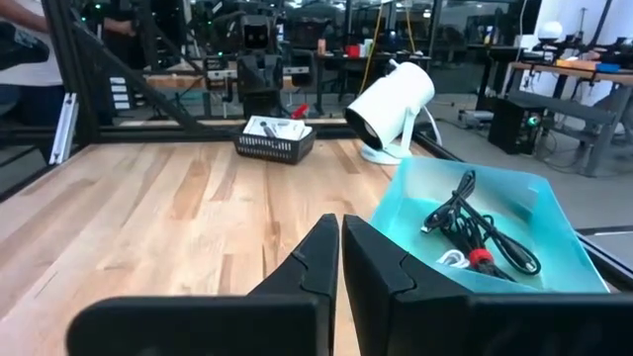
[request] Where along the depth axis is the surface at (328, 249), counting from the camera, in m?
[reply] 0.078
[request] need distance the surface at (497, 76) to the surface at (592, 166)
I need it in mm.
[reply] 1364
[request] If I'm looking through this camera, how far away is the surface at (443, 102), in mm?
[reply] 4412
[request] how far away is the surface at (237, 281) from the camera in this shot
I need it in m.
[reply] 0.327
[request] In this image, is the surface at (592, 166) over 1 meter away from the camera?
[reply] yes
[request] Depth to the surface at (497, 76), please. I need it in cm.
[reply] 346.6
